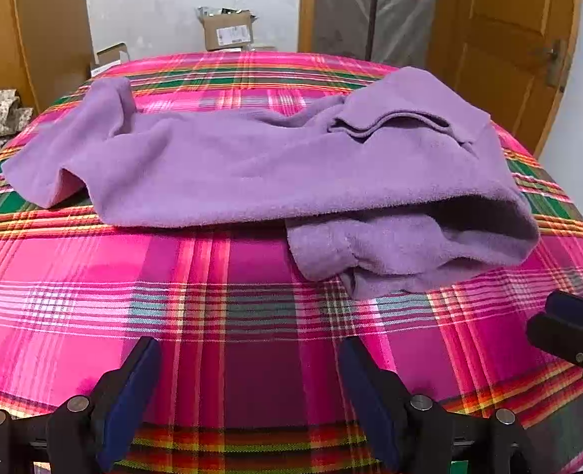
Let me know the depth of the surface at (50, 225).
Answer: Approximately 6.8 inches.
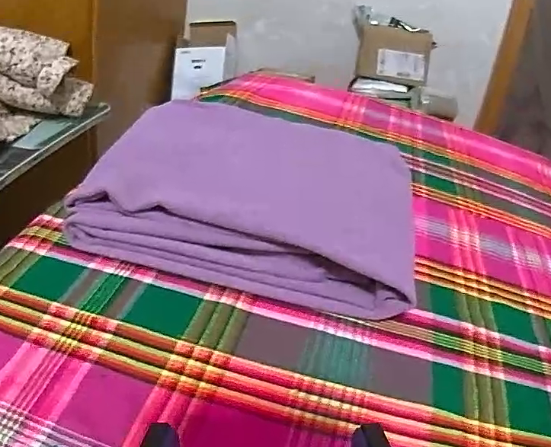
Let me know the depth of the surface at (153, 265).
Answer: Approximately 11.0 inches.
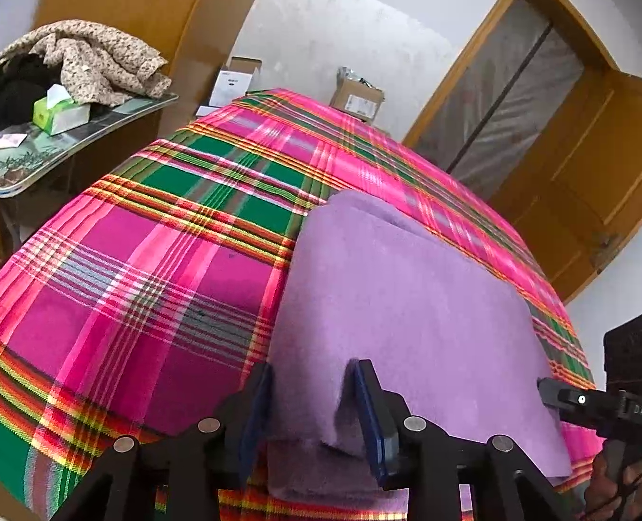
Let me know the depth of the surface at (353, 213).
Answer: Approximately 7.0 inches.
